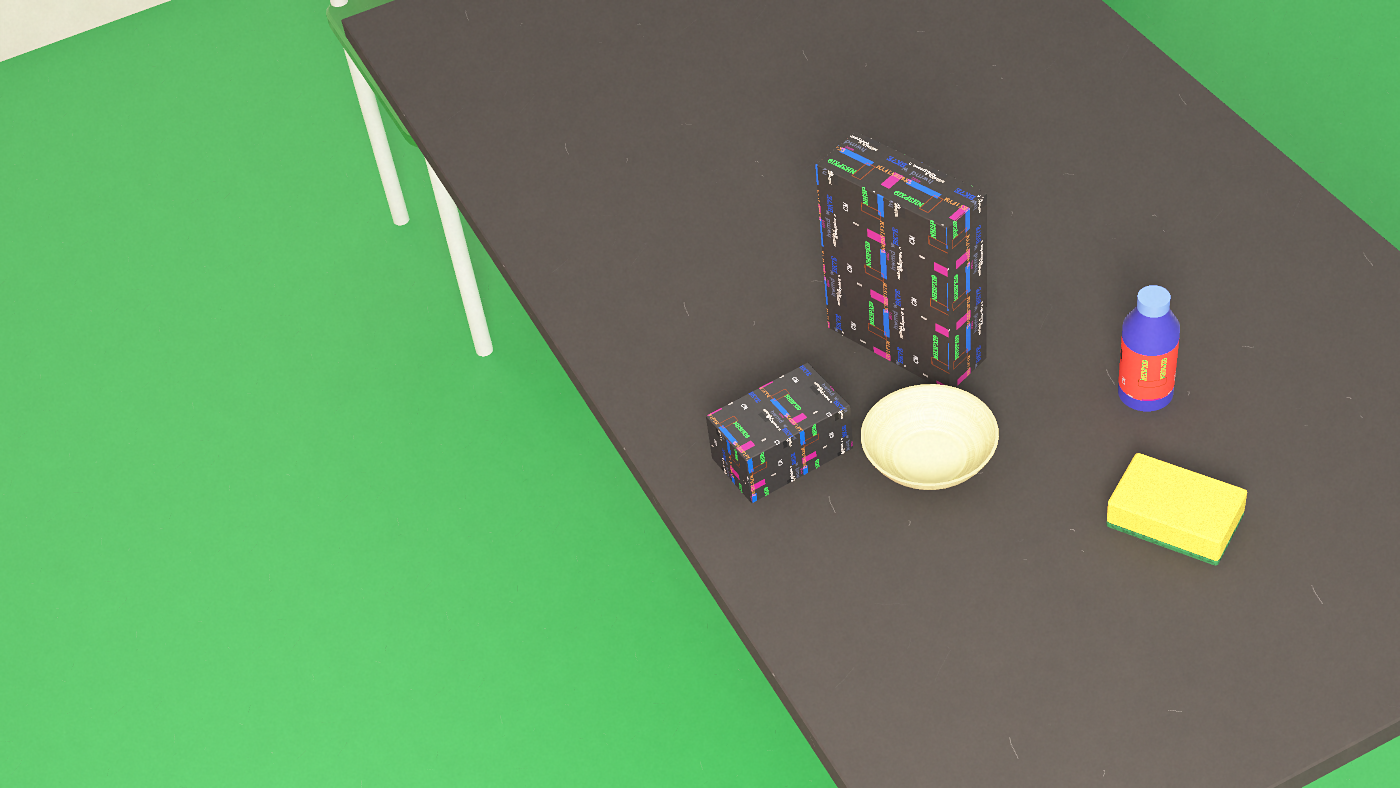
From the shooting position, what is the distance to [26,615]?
113.77 inches

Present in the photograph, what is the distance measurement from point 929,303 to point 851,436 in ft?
0.488

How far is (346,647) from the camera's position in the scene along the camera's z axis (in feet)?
9.146

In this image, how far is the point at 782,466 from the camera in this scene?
1.866 m

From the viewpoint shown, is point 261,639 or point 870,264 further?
point 261,639

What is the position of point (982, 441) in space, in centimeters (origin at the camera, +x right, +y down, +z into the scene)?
(27.1, 4.5, 187.5)

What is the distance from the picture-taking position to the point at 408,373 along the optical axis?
3157 millimetres

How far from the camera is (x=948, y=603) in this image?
5.808 ft

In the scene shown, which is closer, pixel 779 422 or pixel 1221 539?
pixel 1221 539

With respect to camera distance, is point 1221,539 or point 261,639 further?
point 261,639

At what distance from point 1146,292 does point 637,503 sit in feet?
4.021

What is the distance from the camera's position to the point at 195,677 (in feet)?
9.116

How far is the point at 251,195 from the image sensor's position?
3.512 meters

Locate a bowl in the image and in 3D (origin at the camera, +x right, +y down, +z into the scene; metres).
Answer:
(929, 436), at (0.223, 0.041, 1.906)

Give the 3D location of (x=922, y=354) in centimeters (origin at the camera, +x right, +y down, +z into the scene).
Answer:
(22.0, -3.9, 193.8)

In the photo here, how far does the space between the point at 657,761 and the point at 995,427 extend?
3.067 feet

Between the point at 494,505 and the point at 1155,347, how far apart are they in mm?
1344

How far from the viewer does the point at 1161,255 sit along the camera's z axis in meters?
2.051
